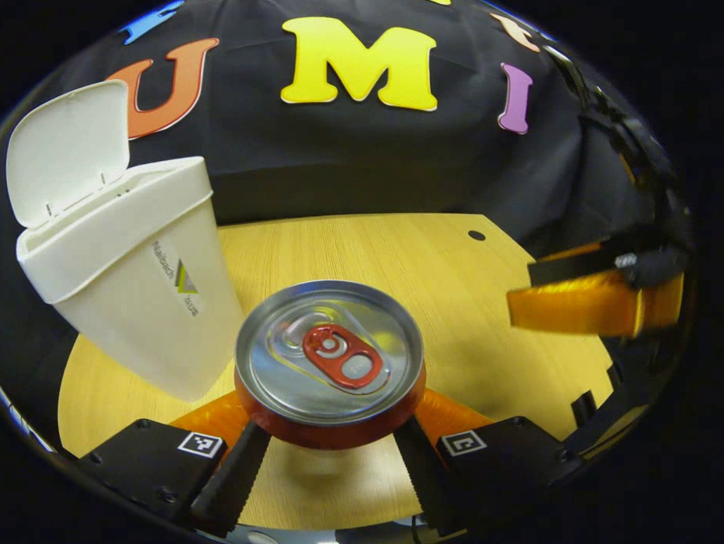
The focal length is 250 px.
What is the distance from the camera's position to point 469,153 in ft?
1.758

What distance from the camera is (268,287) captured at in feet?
1.386

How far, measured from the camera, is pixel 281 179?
0.490m

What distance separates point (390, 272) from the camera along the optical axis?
18.85 inches

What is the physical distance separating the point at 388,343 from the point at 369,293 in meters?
0.025

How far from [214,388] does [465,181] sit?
751mm

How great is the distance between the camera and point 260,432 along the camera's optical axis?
0.081 m

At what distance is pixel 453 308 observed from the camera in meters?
0.414

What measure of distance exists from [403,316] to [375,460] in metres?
0.250

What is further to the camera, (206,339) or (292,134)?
(292,134)

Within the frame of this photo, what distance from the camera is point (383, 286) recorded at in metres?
0.447

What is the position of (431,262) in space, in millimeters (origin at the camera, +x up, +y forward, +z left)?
(24, 516, -150)

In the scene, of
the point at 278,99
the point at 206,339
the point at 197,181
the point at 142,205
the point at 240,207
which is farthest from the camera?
the point at 240,207

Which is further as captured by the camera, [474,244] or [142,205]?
[474,244]

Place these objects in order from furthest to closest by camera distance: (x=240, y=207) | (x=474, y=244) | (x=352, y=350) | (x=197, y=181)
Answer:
(x=474, y=244) > (x=240, y=207) > (x=197, y=181) > (x=352, y=350)

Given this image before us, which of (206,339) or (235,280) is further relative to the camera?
(235,280)

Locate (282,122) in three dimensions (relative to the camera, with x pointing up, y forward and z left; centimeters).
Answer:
(33.8, 38.9, 14.6)

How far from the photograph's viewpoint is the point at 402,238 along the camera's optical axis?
1.898 ft

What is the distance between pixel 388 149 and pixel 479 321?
0.442m

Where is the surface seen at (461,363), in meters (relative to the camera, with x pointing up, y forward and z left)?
(-0.155, 0.335, -0.155)

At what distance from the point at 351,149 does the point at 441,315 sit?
16.32 inches

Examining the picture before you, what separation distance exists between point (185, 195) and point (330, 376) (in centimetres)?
19.3

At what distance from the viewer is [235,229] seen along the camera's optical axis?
0.575 m
